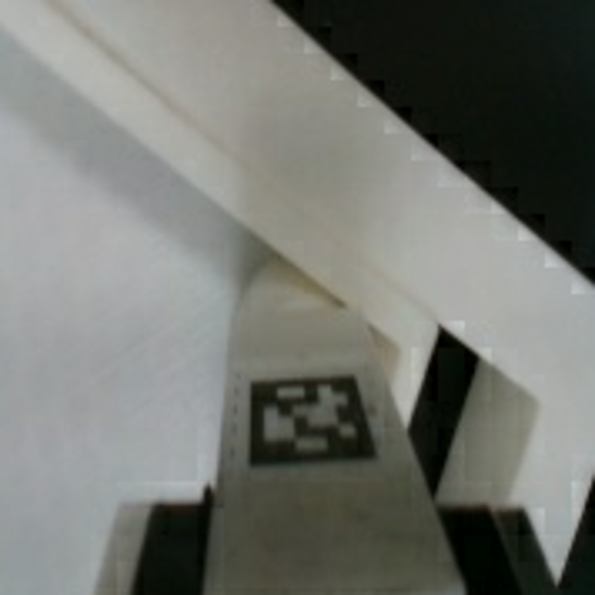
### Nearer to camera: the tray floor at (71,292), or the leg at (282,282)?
leg

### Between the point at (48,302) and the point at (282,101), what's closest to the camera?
point at (282,101)

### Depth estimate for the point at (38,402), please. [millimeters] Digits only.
147

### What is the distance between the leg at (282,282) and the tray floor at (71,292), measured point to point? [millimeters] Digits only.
62

